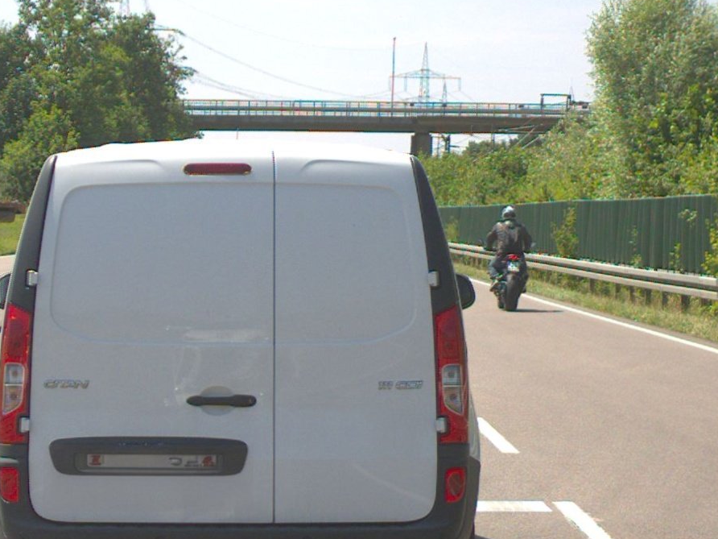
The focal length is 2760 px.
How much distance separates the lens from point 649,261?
166ft

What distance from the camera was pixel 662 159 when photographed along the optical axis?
207ft

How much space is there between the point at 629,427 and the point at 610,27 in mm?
46587

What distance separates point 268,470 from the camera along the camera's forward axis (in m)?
9.21

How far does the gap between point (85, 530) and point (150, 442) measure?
0.37 meters

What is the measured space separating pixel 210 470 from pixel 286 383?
0.39 metres

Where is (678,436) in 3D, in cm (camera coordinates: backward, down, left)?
(-1914, 114, -221)

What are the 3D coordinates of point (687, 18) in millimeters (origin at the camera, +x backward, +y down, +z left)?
(-65949, -5942, -7812)

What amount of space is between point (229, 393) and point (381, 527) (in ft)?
2.26

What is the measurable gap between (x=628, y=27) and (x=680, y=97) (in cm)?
234

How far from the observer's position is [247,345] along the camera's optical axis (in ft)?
30.6

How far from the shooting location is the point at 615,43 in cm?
6643

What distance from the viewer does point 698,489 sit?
15.6 meters

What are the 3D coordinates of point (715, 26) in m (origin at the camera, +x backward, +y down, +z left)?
(-64.67, -5.63, -8.34)

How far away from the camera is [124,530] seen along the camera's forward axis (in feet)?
30.5

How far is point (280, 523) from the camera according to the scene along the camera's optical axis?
366 inches

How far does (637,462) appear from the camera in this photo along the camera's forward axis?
17104mm

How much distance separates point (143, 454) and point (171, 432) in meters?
0.12
